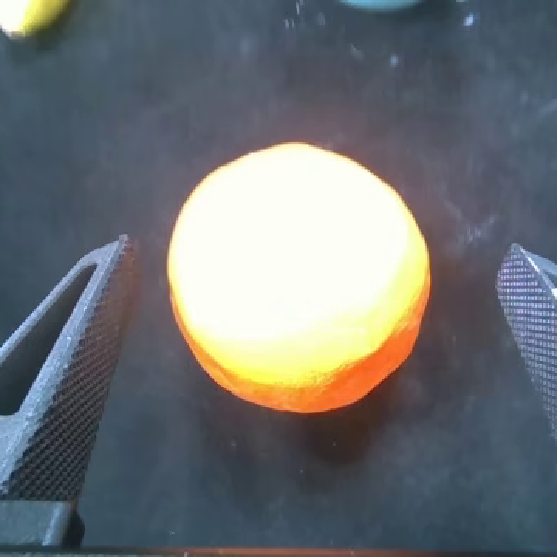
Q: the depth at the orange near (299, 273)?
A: 11.3 centimetres
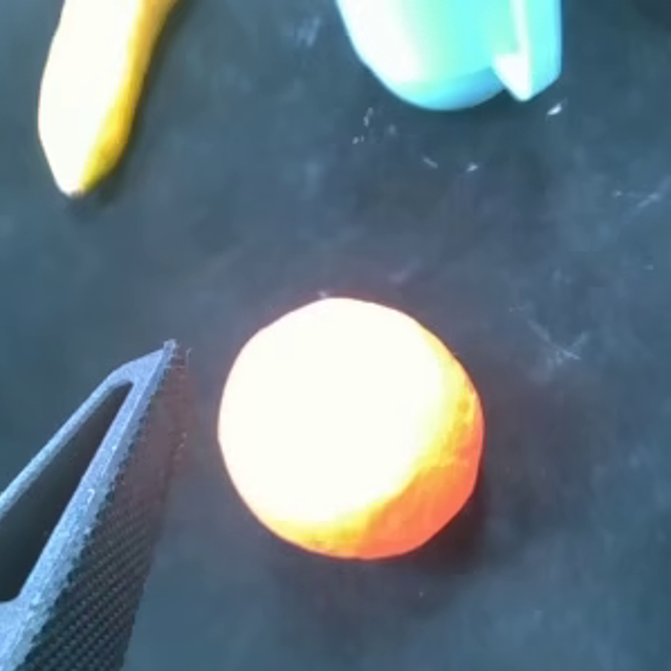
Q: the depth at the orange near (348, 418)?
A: 18.0 centimetres
